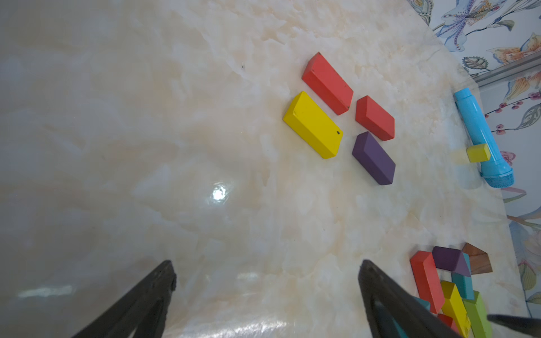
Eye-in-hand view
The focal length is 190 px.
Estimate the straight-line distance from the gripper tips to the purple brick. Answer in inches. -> 7.0 inches
